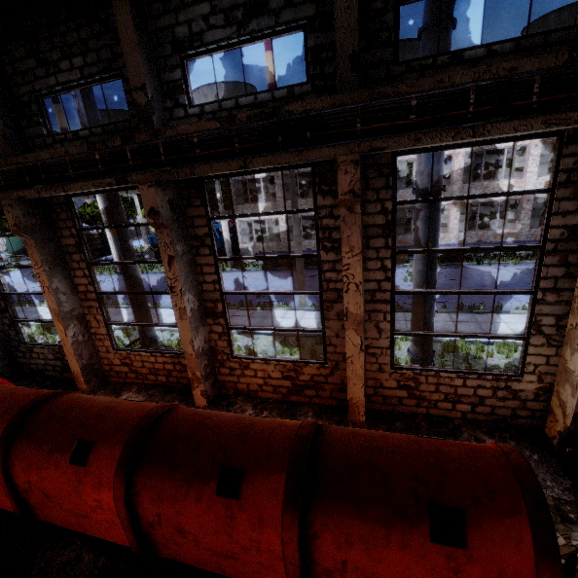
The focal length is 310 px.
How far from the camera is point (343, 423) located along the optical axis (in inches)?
322

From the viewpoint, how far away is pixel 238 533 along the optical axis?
4574 millimetres

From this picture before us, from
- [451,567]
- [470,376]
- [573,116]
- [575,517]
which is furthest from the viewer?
[470,376]

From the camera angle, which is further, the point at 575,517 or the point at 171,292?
the point at 171,292

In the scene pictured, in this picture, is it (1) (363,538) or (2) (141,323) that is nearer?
(1) (363,538)

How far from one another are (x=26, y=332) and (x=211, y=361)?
15723 millimetres

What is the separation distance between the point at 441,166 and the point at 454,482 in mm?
6317

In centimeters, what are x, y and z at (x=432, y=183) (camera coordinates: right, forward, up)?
(330, 732, 243)

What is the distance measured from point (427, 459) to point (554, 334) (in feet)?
15.0

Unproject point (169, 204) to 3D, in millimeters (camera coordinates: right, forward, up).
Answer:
(-2899, 7543, 2037)

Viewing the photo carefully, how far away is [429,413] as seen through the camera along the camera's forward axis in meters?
8.12

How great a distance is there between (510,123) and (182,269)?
7.21m

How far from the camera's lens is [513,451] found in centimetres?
446

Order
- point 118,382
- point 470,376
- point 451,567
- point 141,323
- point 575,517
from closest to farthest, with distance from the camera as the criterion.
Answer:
1. point 451,567
2. point 575,517
3. point 470,376
4. point 141,323
5. point 118,382

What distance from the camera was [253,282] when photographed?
23.4m

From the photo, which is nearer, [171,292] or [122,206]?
[171,292]

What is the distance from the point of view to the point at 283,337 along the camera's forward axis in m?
14.3

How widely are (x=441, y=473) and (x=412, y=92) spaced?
231 inches

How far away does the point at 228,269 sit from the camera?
27868 mm

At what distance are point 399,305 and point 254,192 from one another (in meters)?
21.5

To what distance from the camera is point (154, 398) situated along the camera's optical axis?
9.70 meters

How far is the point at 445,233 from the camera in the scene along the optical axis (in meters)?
24.6

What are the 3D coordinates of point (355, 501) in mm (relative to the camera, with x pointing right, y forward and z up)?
(907, 4207, -2905)
